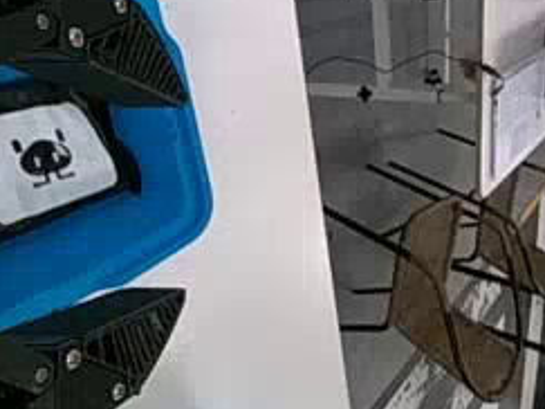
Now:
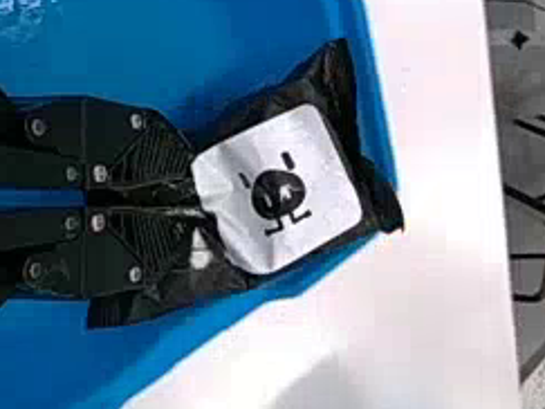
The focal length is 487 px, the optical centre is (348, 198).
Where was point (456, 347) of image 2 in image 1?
[285, 355]
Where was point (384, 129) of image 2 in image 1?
[200, 157]
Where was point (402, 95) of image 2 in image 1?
[231, 134]
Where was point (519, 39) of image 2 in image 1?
[364, 93]
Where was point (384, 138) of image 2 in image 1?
[200, 164]
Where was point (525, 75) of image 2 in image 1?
[379, 124]
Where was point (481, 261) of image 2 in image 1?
[306, 279]
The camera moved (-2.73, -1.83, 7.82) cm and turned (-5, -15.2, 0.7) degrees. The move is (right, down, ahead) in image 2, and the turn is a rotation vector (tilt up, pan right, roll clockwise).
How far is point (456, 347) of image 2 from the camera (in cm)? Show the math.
In image 1: (285, 355)
Lens distortion: small
Corrected for the turn = (285, 355) rotated by (5, 15.2, -0.7) degrees = (417, 309)
Parallax in x = 417 - 456 = -39 px
Pixels from centre = 417 - 348 = 69 px
Depth = (focal length * move right - pixels from centre * move ahead) / parallax = (487 * (-2.73) - 69 * 7.82) / (-39) = (-1329.51 - 539.58) / (-39) = -1869.09 / (-39) = 47.9 cm
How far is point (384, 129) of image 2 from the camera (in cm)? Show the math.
In image 1: (200, 157)
Lens distortion: small
Corrected for the turn = (200, 157) rotated by (5, 15.2, -0.7) degrees = (332, 117)
Parallax in x = 332 - 384 = -52 px
Pixels from centre = 332 - 348 = -16 px
Depth = (focal length * move right - pixels from centre * move ahead) / parallax = (487 * (-2.73) - (-16) * 7.82) / (-52) = (-1329.51 - (-125.12)) / (-52) = -1204.39 / (-52) = 23.2 cm
